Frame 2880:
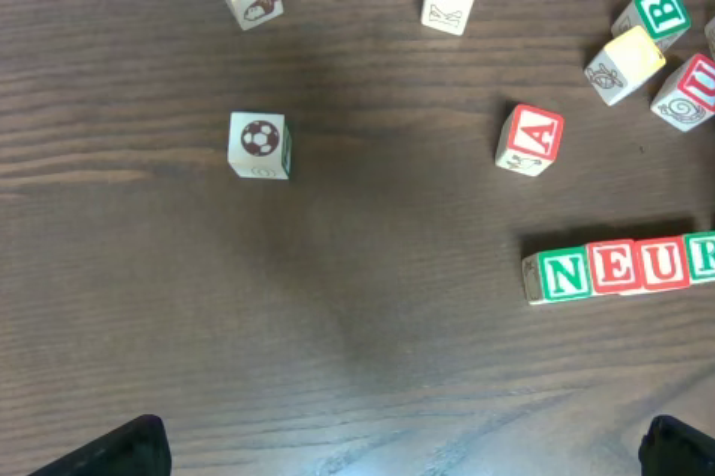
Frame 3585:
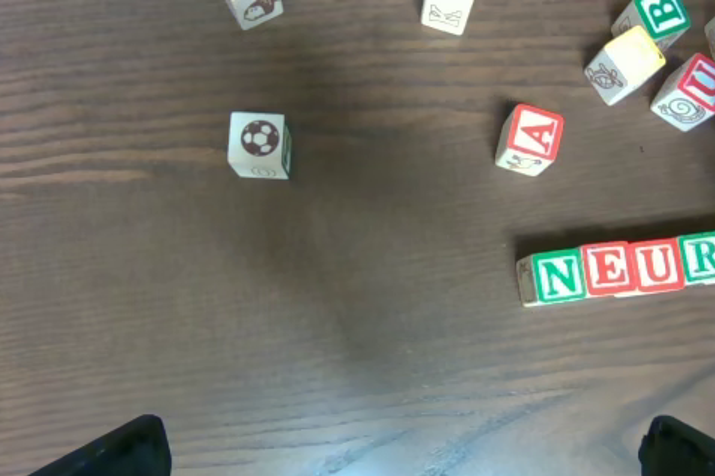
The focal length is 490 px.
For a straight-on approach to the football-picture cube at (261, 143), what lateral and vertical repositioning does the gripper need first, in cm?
left 7.9, up 1.6
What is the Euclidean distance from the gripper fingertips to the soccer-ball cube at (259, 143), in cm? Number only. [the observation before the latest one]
22.4
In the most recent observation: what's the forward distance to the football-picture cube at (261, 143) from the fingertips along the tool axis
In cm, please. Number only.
20.9
